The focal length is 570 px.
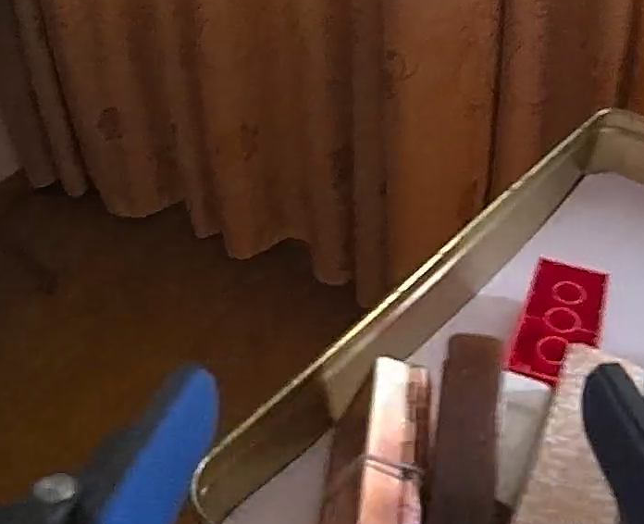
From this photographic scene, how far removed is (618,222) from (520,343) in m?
0.121

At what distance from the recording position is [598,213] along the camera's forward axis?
0.886 feet

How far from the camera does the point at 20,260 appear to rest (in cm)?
122.1

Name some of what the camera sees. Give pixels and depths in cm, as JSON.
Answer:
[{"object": "dark brown strip", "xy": [460, 514], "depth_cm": 12.1}, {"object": "gold metal tray", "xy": [395, 318], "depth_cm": 18.4}, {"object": "red brick", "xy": [555, 318], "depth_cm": 19.7}, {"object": "pale pink box", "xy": [570, 486], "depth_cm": 12.2}, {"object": "copper-brown box", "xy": [375, 504], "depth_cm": 12.7}]

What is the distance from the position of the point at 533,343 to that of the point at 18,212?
5.348 feet

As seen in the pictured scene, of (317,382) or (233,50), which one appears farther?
(233,50)

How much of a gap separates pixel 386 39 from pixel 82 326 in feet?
2.846

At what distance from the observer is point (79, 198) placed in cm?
149.2

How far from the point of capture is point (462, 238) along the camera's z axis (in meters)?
0.203

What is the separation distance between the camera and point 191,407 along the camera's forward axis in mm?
101

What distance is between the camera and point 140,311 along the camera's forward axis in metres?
1.142

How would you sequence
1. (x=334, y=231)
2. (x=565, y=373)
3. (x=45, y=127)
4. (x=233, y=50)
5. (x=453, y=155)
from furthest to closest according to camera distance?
(x=45, y=127) → (x=334, y=231) → (x=233, y=50) → (x=453, y=155) → (x=565, y=373)

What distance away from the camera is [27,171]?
148.7cm

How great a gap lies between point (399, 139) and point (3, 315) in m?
1.018

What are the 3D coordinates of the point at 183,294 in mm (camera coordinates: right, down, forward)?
(-290, 70, 1160)

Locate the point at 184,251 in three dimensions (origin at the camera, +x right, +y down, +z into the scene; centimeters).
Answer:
(-31.3, -2.1, 126.3)

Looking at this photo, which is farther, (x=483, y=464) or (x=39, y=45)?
(x=39, y=45)

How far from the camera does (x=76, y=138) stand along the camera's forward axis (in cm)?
134.8
